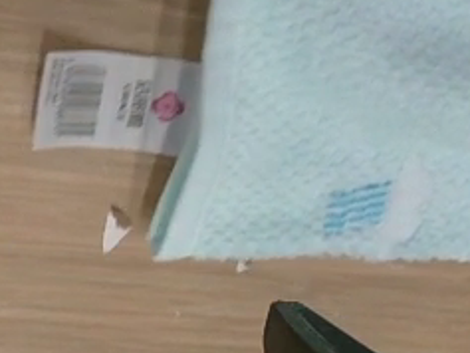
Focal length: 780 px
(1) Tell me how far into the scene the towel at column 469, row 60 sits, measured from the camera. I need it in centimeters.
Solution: Approximately 23.3 centimeters.
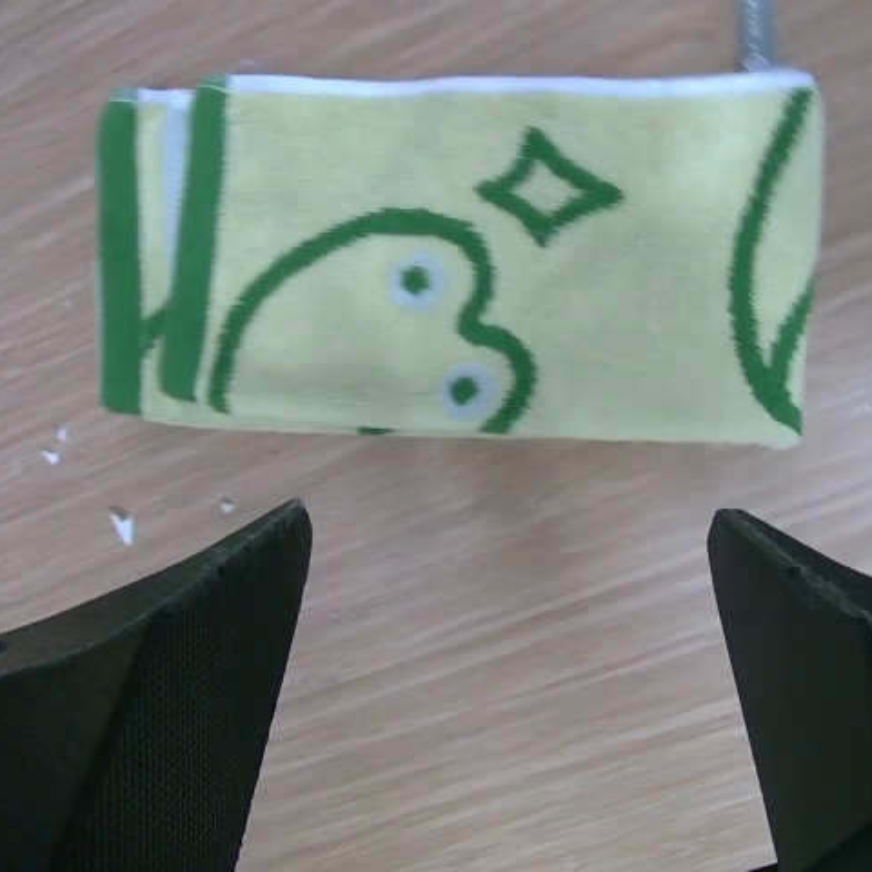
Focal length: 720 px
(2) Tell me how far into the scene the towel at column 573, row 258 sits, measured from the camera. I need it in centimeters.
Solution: Approximately 24.4 centimeters.
